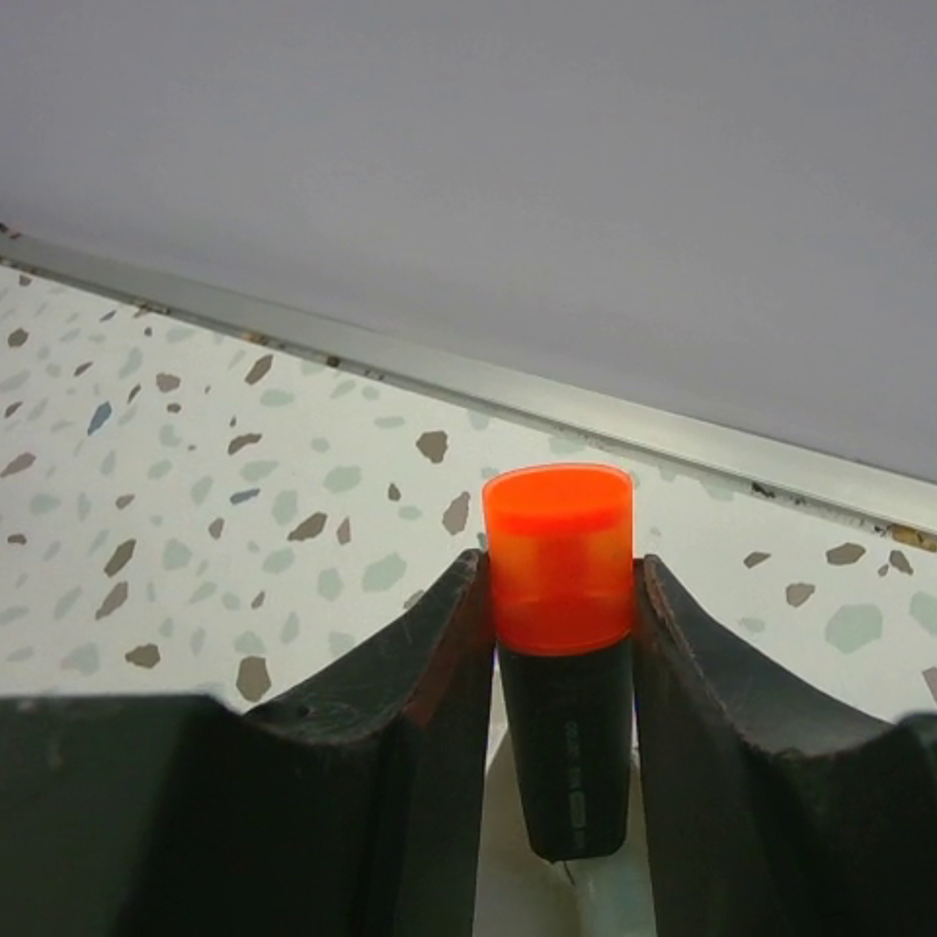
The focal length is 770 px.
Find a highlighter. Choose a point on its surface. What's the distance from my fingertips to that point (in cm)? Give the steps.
Where the fingertips would meet: at (562, 572), depth ≈ 14.9 cm
Highlighter: at (557, 518), depth ≈ 12.1 cm
Forward = object depth − fingertip depth = 12.1 − 14.9 = -2.8 cm
Right of the fingertips ≈ -0.1 cm
Down from the fingertips ≈ -1.2 cm
Distance = √(forward² + right² + down²) = √((-2.8)² + (-0.1)² + (-1.2)²) = 3.0 cm
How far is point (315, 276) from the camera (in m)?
0.421
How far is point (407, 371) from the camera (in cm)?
40.1
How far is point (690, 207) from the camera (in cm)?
25.1
